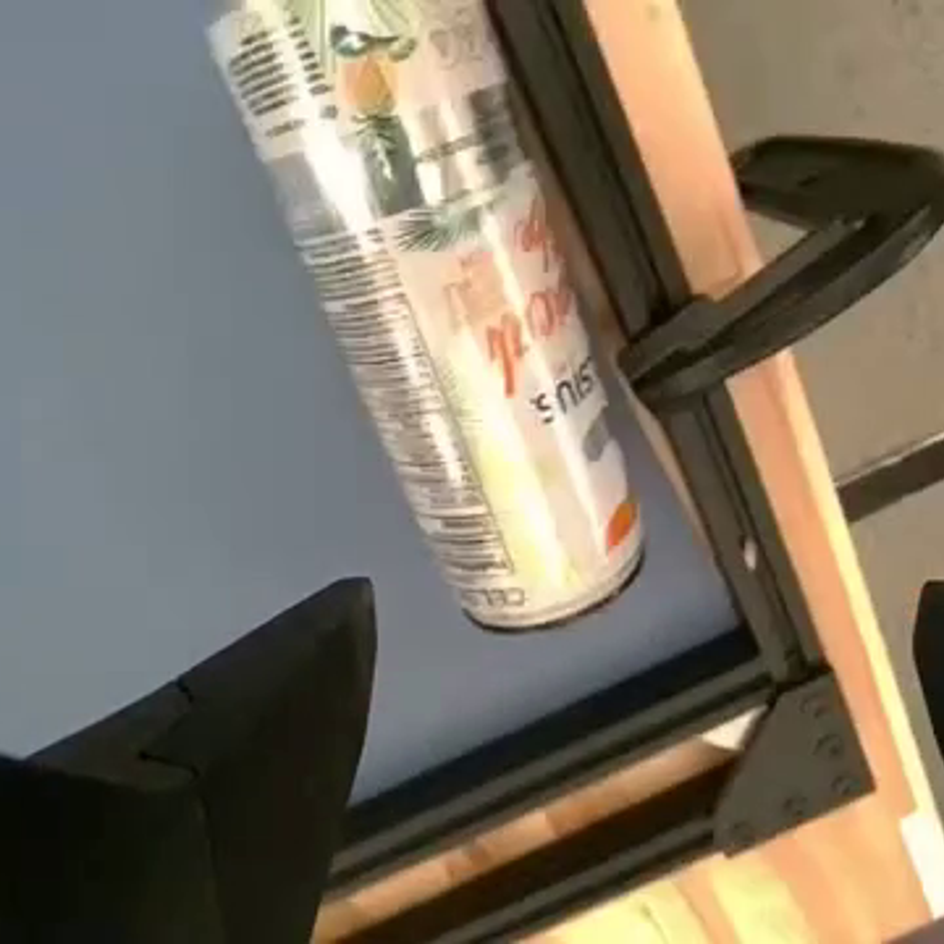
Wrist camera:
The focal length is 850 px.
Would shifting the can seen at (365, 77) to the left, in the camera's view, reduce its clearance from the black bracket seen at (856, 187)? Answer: no
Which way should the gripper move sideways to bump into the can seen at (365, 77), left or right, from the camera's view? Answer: left
